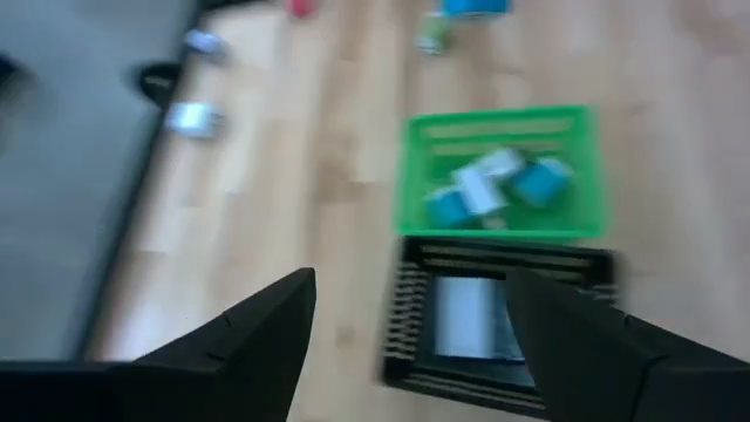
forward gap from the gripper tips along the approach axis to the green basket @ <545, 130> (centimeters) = 23.6
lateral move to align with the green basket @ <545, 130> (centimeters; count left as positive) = -13.3
